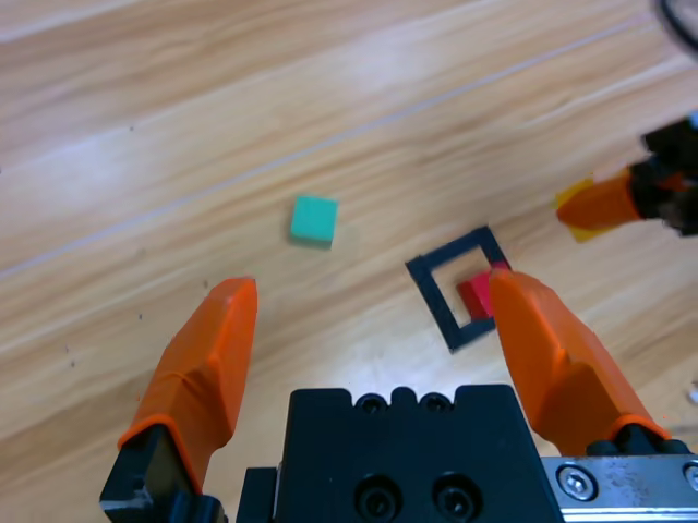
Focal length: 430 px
- How far is pixel 260,259 from me, looking through this camera?
- 0.430 m
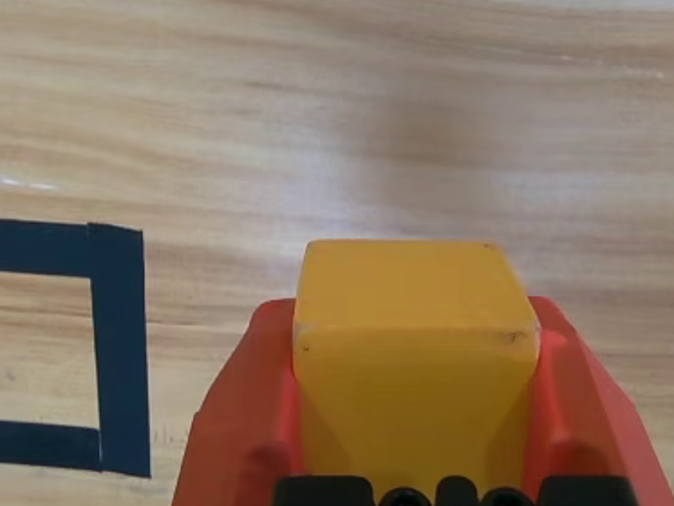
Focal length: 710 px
- How far is pixel 244,262 from me, looking through this camera?
- 0.251 m
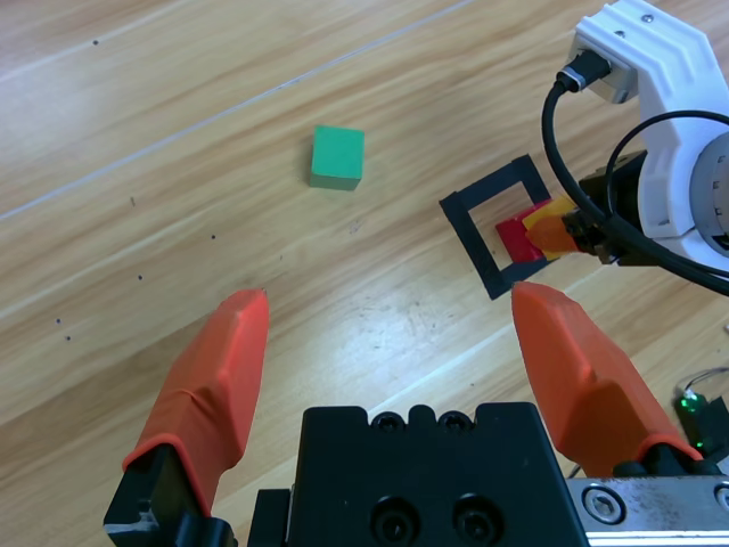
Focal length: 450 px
- How far is pixel 224,341 from me, looking through this camera?
- 0.108 m
